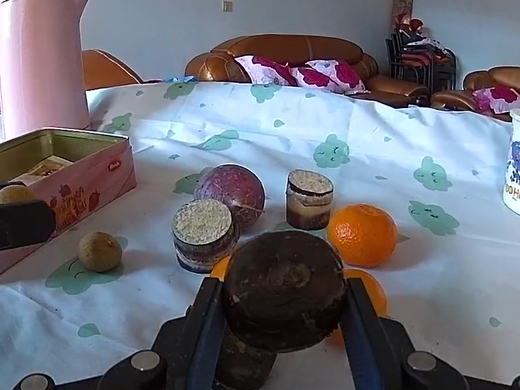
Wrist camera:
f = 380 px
Between the dark brown round fruit at (283,282) and the tall pink kettle at (39,53), the one more in the foreground is the dark brown round fruit.
The estimated width of the dark brown round fruit at (283,282) is 35mm.
In camera coordinates, the purple round fruit at (232,184) has a depth of 262mm.
